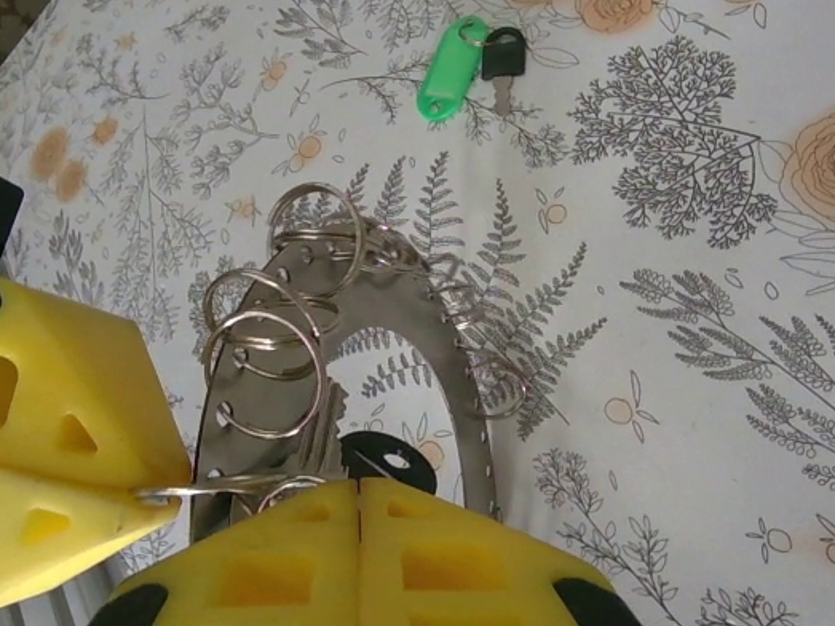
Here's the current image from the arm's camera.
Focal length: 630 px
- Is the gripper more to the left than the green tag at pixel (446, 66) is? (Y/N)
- Y
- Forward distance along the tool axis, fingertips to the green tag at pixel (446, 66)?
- About 21.0cm
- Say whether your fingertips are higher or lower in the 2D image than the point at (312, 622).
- Higher
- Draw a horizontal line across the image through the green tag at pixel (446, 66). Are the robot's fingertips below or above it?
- Below
